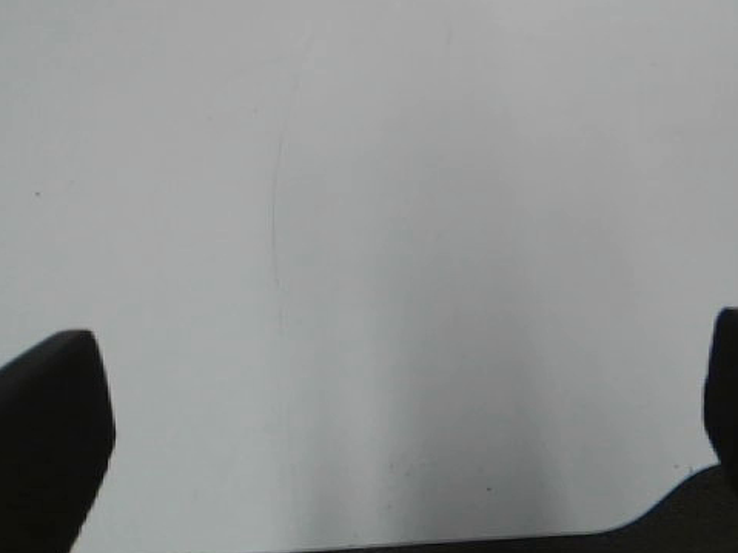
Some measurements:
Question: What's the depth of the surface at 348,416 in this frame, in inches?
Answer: 13.4in

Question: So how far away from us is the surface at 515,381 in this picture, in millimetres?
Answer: 342mm

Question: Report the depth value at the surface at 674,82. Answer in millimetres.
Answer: 389mm

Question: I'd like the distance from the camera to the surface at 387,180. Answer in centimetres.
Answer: 37.8cm

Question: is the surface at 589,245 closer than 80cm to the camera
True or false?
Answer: true

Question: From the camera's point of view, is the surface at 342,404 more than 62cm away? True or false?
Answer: false

